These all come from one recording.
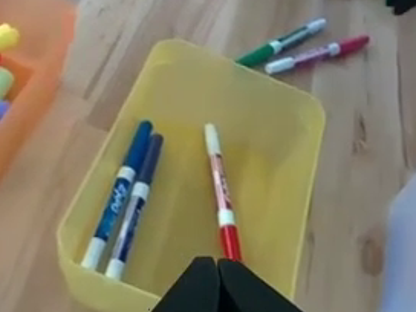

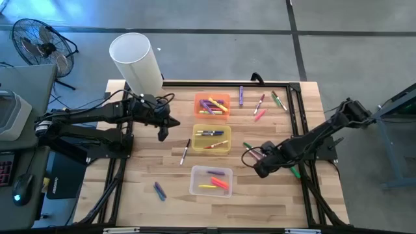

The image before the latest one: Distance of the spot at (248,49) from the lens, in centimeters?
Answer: around 47.6 cm
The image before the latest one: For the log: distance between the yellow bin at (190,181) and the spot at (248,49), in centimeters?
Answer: around 16.8 cm
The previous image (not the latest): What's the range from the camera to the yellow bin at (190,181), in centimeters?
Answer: around 36.6 cm
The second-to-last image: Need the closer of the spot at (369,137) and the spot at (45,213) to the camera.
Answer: the spot at (45,213)
